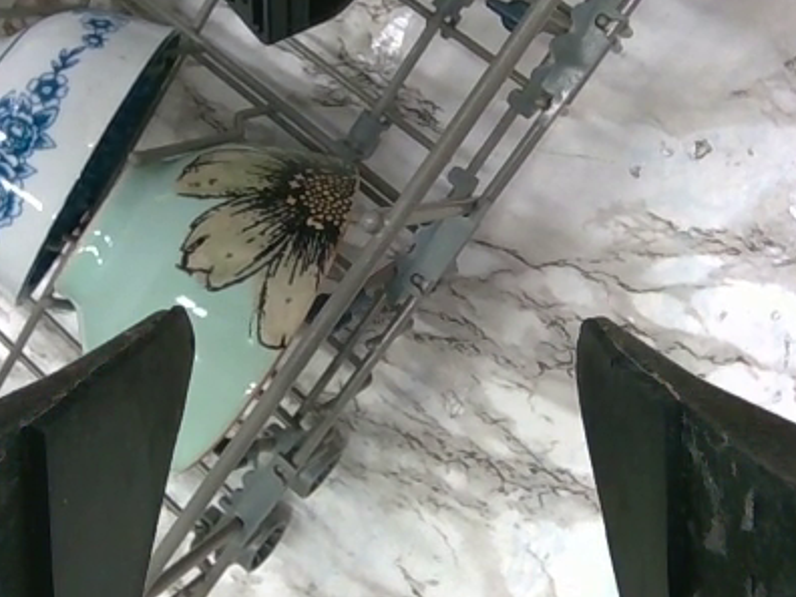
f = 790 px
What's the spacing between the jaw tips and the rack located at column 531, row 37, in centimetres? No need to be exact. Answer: 7 centimetres.
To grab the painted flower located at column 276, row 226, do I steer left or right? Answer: Left.
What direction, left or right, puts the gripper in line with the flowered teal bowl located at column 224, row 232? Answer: Left.
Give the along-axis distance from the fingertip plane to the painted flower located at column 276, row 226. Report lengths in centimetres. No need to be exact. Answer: 7 centimetres.
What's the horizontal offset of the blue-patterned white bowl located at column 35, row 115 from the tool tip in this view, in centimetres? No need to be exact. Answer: 11 centimetres left.
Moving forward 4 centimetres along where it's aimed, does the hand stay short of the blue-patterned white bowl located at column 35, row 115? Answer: Yes.
